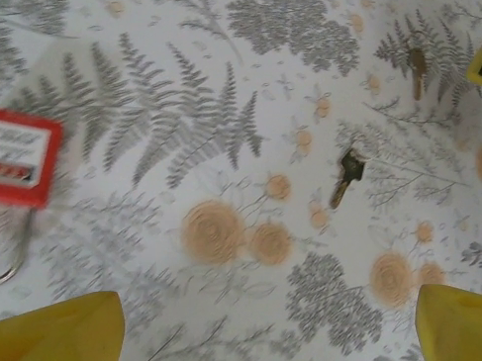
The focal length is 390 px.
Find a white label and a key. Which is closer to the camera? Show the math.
White label: at (11, 154), depth ≈ 18.9 cm
Key: at (416, 56), depth ≈ 36.7 cm
Depths: 18.9 < 36.7
Closer to the camera: white label
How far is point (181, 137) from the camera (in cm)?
25.0
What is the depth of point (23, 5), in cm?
22.7
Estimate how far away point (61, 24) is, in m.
0.23
